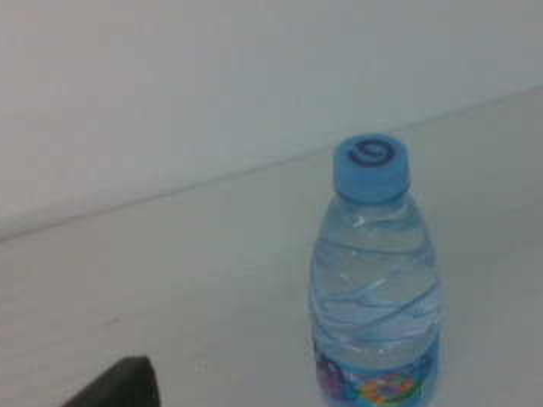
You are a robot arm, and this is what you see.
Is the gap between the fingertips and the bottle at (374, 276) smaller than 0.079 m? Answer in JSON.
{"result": false}
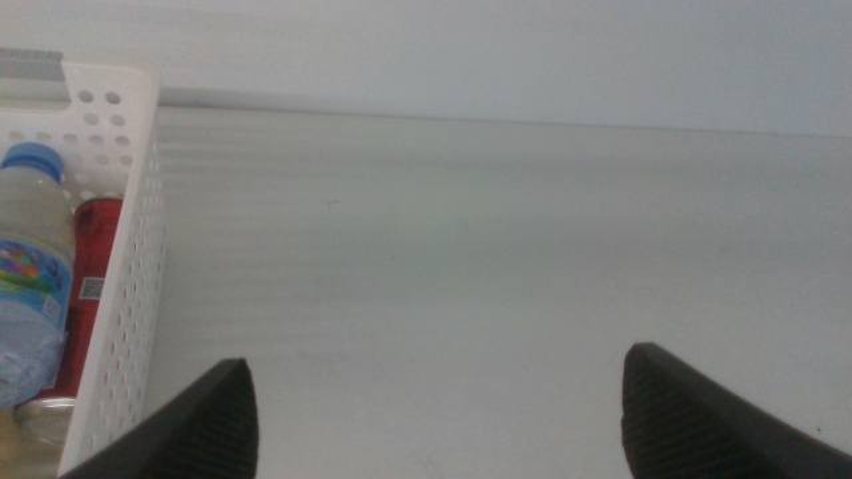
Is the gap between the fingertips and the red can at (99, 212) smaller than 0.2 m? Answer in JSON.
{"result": false}
